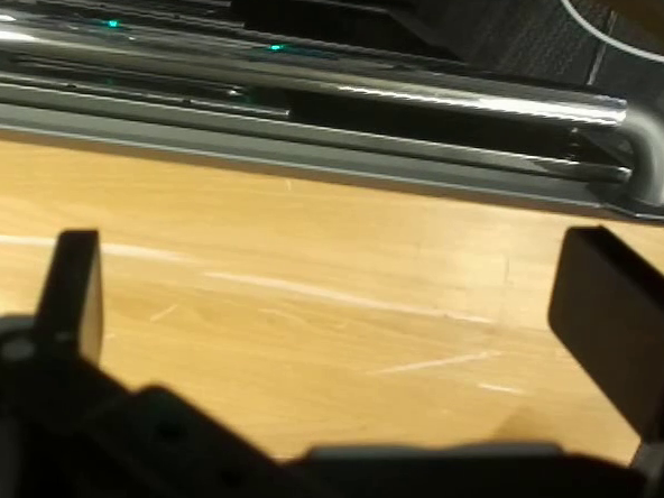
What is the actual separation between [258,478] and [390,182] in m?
0.384

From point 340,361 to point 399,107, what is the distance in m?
0.156

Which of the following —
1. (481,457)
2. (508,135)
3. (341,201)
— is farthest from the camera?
(508,135)

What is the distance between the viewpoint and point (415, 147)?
1.544 feet

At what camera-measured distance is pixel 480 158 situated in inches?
19.06

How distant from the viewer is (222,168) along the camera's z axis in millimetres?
438

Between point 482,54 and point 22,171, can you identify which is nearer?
point 22,171

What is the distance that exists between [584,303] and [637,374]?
0.83 inches

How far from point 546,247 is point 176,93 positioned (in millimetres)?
229

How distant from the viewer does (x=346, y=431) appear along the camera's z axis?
1.748ft

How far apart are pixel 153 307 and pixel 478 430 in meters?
0.226

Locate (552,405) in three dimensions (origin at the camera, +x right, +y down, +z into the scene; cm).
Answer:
(13.6, 9.8, 55.0)

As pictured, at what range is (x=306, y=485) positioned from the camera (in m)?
0.083

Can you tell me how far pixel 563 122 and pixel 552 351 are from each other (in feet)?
0.459

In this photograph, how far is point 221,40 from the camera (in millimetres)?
433

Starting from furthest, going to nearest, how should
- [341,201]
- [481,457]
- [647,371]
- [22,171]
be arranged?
1. [341,201]
2. [22,171]
3. [647,371]
4. [481,457]

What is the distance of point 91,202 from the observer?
1.421ft

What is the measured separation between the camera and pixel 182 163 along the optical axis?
1.419ft

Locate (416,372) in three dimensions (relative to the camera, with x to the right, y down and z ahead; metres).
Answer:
(0.050, 0.076, 0.521)

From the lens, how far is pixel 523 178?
1.603 ft

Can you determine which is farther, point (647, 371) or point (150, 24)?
point (150, 24)

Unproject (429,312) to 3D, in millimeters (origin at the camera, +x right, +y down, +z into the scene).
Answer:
(55, 37, 501)

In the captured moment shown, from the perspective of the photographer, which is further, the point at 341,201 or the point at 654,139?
the point at 654,139
